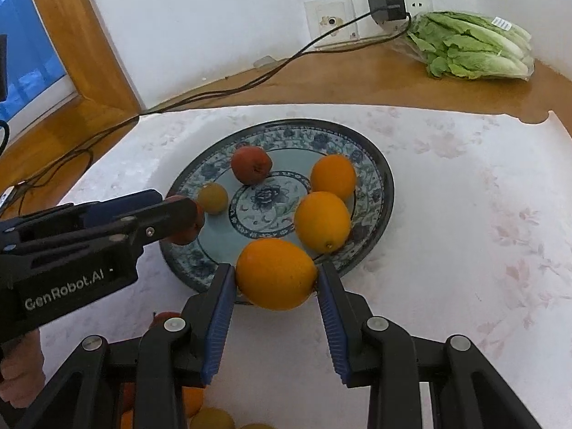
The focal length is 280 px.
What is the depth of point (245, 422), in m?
0.11
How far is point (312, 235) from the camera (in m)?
0.16
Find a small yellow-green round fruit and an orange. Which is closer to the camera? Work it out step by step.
Small yellow-green round fruit: at (212, 198), depth ~ 20.7 cm
Orange: at (276, 274), depth ~ 11.1 cm
Comparison: 11.1 < 20.7
Answer: orange
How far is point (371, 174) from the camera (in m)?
0.20
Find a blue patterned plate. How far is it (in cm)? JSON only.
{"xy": [260, 210], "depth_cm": 21.0}
